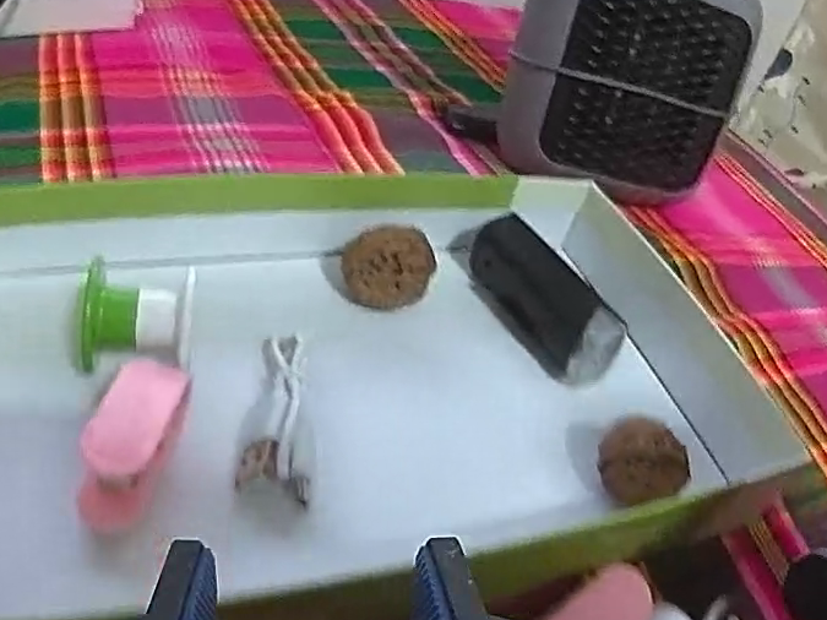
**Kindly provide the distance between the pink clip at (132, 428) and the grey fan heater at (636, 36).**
27 cm

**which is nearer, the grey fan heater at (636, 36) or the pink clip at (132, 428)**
the pink clip

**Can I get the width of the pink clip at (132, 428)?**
2 cm

